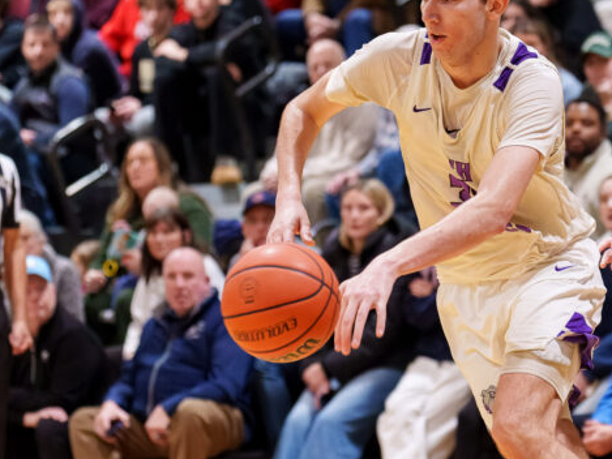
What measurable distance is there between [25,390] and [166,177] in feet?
5.47

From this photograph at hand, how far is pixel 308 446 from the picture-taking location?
26.7 ft

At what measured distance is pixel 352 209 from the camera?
8.30m

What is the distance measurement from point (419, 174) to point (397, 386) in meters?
3.63

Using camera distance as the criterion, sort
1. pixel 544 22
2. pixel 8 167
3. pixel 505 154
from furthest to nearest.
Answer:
pixel 544 22 → pixel 8 167 → pixel 505 154

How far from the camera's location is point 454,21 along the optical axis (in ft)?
14.2

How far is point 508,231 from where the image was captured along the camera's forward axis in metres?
4.46

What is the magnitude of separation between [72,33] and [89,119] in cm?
152

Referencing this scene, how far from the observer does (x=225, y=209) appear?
10920mm

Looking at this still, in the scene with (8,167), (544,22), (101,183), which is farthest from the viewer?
(101,183)

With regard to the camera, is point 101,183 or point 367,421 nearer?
point 367,421

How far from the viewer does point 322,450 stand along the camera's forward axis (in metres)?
8.10

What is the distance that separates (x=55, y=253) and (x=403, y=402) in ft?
10.4

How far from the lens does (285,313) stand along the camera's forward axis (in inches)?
160

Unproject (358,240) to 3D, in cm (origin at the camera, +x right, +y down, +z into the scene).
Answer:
(28, 6, 835)

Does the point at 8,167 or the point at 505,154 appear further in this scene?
the point at 8,167

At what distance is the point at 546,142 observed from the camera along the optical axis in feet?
13.8

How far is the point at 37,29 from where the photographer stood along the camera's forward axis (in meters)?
11.5

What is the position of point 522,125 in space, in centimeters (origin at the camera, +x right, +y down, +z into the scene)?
(58, -28, 424)

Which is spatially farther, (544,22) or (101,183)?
(101,183)

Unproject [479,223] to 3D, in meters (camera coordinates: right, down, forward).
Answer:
(0.44, -0.01, 4.00)

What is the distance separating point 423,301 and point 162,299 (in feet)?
5.75

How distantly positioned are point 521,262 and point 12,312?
4.08m
